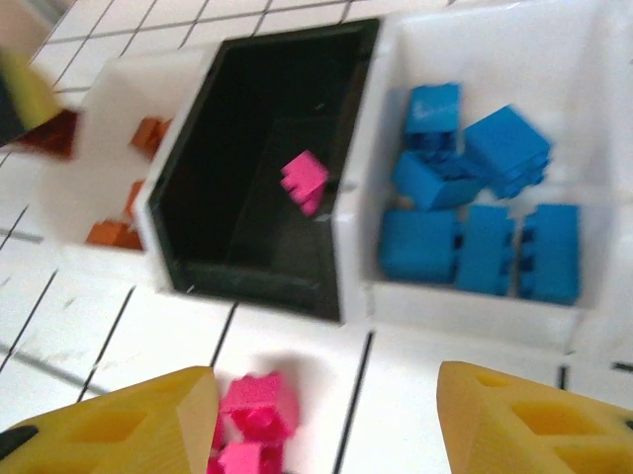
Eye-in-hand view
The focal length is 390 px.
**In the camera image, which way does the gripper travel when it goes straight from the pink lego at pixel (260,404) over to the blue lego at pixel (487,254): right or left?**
right

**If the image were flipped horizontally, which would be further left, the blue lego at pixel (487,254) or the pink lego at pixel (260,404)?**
the blue lego

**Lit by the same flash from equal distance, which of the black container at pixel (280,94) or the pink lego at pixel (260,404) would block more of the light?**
the black container

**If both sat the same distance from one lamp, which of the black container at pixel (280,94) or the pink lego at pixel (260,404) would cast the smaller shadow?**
the pink lego

